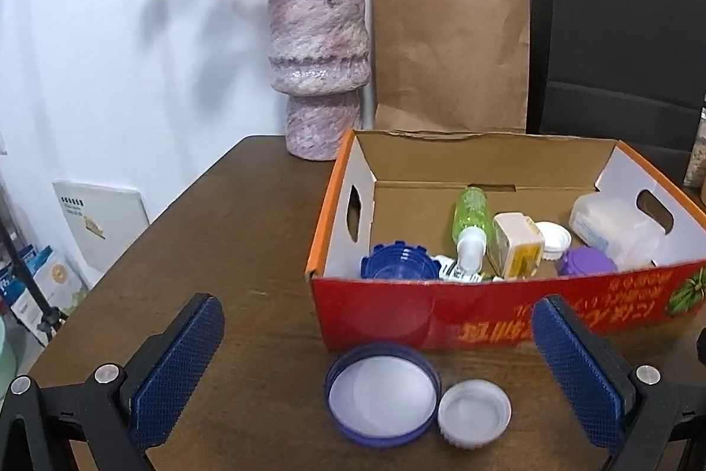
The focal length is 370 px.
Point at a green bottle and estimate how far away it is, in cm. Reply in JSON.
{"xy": [473, 217], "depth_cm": 28.1}
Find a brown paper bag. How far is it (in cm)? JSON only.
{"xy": [450, 24], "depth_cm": 41.3}
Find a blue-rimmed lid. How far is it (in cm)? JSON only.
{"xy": [380, 389], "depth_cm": 19.4}
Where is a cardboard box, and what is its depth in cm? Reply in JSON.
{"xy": [394, 185], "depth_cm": 40.7}
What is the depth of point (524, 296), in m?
0.188
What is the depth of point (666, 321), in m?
0.215
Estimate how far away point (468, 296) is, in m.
0.188
